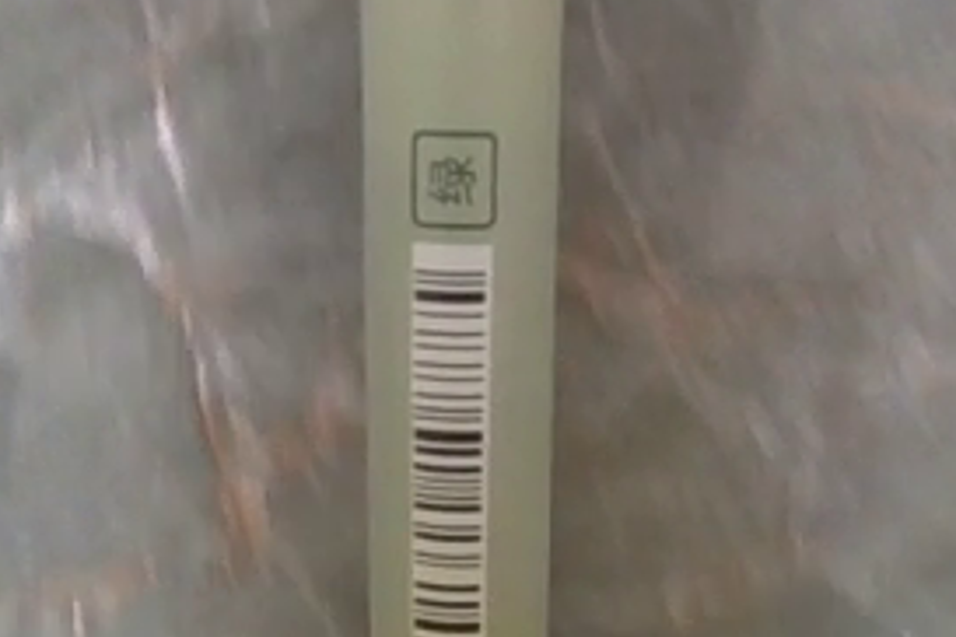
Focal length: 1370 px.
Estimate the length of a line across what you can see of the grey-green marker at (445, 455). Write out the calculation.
Real span ≈ 1.1 cm
Edge pixels: (369, 455), (548, 455)
Apparent span = 548 - 369 = 179 px
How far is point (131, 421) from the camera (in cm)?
9.8
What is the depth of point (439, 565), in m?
0.08
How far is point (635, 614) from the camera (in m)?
0.10
